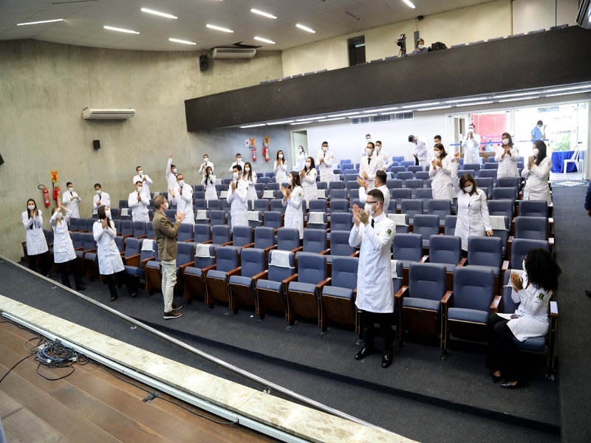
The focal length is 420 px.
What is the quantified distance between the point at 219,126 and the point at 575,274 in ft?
40.9

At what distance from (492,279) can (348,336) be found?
183 cm

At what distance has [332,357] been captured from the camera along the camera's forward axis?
4.79 m

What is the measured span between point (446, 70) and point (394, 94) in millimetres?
1468

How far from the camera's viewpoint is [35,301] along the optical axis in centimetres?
664

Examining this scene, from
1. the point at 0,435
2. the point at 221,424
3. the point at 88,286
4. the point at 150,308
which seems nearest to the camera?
the point at 0,435

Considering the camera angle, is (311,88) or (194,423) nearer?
(194,423)

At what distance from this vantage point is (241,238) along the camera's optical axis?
24.7ft

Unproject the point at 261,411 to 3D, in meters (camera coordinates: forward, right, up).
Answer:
(2.68, -0.22, -1.21)

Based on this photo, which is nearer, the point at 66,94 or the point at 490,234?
the point at 490,234

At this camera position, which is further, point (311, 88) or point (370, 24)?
point (370, 24)

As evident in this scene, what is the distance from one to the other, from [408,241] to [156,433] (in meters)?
4.21

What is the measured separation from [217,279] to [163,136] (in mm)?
10405

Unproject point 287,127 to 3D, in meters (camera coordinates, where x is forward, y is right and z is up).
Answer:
(19.33, -0.35, 4.31)

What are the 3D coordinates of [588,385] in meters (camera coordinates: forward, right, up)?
(3.50, 2.43, -1.36)

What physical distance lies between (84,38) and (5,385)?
1142cm

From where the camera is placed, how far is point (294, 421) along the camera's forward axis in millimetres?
2582

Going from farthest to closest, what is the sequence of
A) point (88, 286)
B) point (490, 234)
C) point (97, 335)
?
point (88, 286)
point (490, 234)
point (97, 335)

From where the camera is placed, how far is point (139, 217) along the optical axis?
36.7ft

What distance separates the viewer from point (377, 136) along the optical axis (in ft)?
53.7

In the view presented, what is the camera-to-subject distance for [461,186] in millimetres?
6062

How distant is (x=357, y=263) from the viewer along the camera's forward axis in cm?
534

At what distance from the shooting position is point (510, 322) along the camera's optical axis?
384 centimetres
